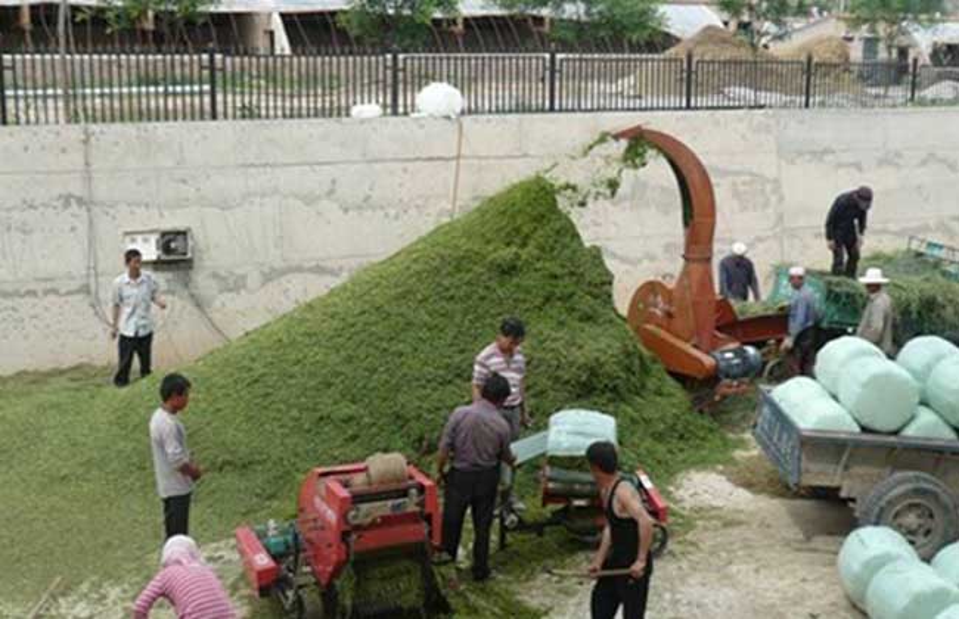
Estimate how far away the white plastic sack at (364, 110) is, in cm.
1318.8
